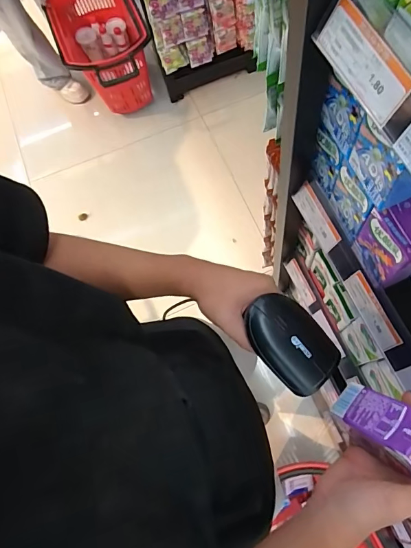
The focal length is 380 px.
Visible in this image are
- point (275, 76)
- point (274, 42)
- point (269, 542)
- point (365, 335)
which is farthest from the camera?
point (365, 335)

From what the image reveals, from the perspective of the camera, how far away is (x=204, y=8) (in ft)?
4.569

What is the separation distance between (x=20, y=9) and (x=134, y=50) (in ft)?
1.590

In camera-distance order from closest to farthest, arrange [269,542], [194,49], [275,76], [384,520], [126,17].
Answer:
[384,520], [269,542], [275,76], [194,49], [126,17]

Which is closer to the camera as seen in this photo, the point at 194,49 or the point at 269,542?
the point at 269,542

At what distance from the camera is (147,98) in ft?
5.906

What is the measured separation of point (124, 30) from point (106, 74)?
1.356 ft

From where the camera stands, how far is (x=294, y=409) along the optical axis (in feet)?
4.426

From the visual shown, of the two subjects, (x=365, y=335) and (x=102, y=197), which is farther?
(x=102, y=197)

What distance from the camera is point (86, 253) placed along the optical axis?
1.347 ft

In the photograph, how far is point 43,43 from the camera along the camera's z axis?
1744 mm

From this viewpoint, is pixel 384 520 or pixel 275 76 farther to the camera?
pixel 275 76

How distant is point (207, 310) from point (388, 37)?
27.7 centimetres

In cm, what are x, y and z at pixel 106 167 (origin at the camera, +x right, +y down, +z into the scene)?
(-46.2, -51.4, 185.7)

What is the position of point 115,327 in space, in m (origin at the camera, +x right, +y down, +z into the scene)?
(-0.077, 0.045, 0.346)

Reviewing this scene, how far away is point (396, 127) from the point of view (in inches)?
9.64

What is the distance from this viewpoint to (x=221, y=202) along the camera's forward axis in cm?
182.8

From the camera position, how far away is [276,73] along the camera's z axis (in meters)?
0.419

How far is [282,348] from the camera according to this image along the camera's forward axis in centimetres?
35.3

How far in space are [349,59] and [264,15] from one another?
0.157 metres

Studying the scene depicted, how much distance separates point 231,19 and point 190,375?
1535 millimetres

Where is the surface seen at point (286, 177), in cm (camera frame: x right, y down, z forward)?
(11.6, -13.9, 52.6)

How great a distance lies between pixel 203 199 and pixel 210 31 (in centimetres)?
70.6
